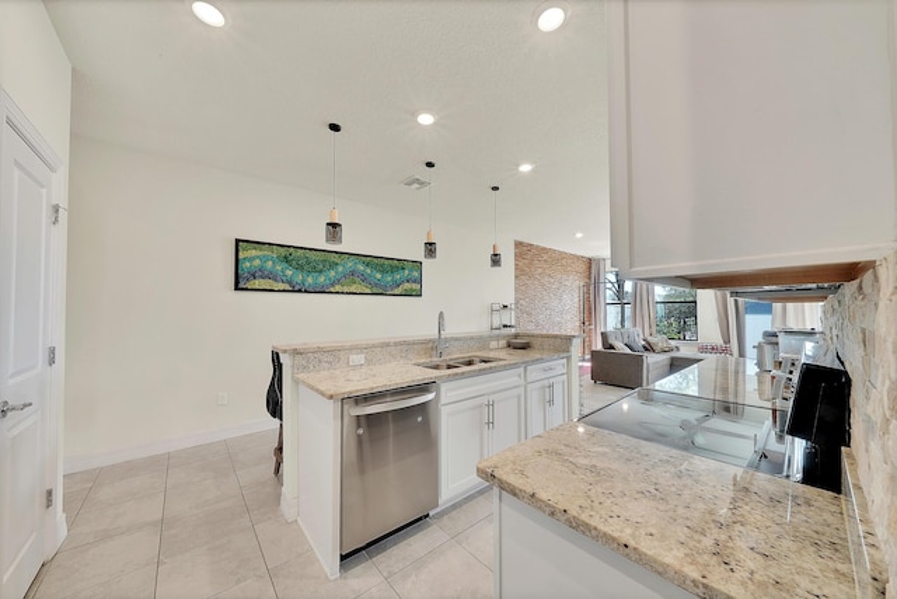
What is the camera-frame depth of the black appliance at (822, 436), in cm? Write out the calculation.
Edge pixels: (829, 366), (809, 485)
True size across the line of sight ≈ 29.8 cm
Apparent size = √((829 - 809)² + (485 - 366)²) = 121 px
Focal length ≈ 330 px
Distance from the camera = focal length × true size / apparent size = 330 × 29.8 / 121 = 81.3 cm
